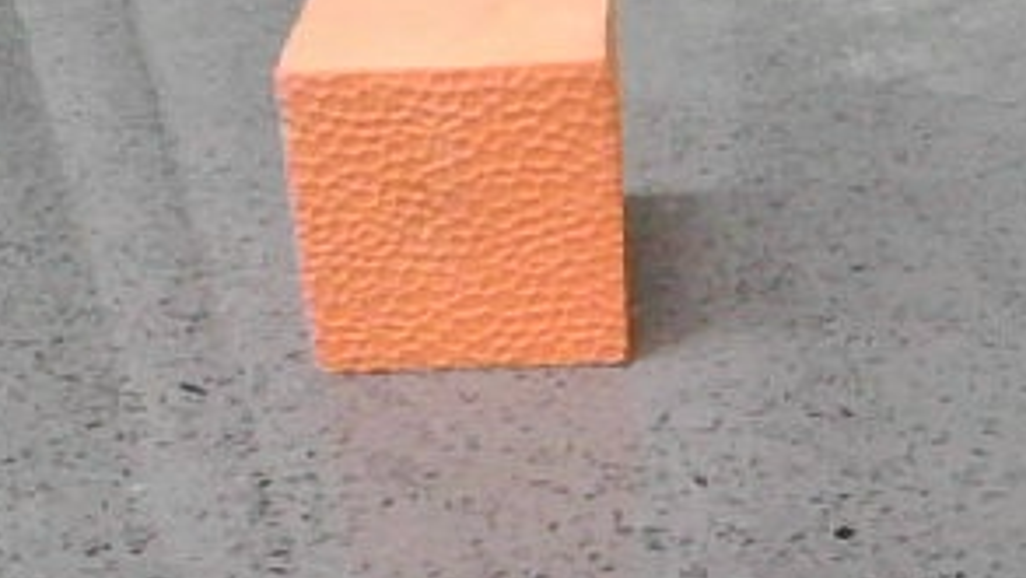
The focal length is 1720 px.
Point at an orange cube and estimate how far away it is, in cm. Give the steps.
Location: (456, 162)
Opposite edges: (286, 175), (621, 159)
Size in the image = √((621 − 286)² + (175 − 159)²) = 335 px
Actual size ≈ 5.9 cm
Depth = focal length × actual size / size in the image = 1720 × 5.9 / 335 = 30.3 cm
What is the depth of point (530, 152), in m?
0.30
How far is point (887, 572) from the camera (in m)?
0.26
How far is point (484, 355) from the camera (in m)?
0.32
